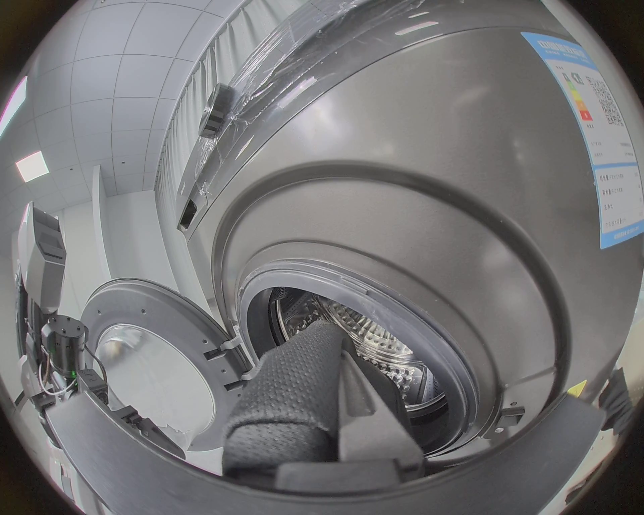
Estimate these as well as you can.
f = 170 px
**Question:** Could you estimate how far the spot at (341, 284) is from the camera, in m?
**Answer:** 0.118m

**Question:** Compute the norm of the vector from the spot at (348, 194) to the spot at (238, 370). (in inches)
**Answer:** 14.0in

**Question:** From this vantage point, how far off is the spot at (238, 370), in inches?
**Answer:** 10.8in

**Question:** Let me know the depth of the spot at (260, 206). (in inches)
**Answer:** 5.7in

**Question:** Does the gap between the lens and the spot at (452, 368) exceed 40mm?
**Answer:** Yes

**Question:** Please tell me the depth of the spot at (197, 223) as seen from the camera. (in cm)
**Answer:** 23.9cm

